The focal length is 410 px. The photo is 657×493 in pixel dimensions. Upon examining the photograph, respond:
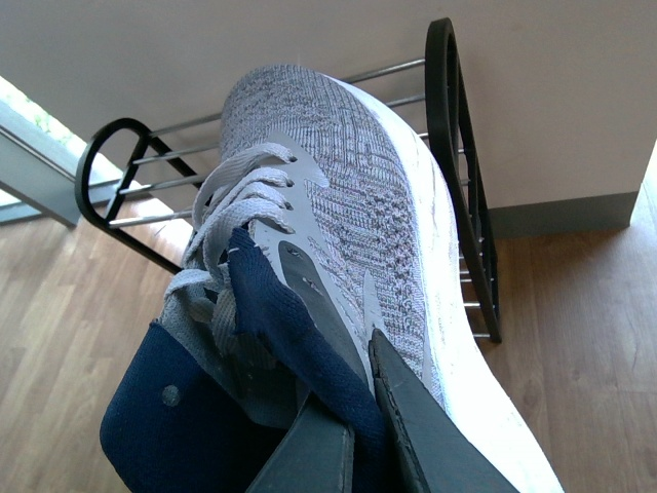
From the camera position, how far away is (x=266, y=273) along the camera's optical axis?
7.8 cm

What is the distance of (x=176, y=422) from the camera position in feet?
0.335

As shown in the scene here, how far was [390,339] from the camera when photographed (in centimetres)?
11.7

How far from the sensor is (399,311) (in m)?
0.123

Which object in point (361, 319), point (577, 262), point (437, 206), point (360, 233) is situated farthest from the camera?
point (577, 262)

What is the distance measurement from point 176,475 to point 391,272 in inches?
3.16

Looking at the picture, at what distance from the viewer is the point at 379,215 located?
0.137 metres

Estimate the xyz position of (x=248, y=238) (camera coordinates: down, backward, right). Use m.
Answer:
(-0.003, -0.089, -0.017)

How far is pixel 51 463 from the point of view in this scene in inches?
45.07

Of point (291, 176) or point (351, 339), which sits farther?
point (291, 176)

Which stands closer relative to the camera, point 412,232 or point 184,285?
point 184,285

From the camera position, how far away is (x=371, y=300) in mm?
120

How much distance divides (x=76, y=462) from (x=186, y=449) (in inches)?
51.86

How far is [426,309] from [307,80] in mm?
113

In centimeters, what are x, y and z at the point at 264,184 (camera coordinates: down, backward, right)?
(-1.9, -11.9, -1.9)

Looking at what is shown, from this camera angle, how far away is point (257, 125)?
6.84 inches
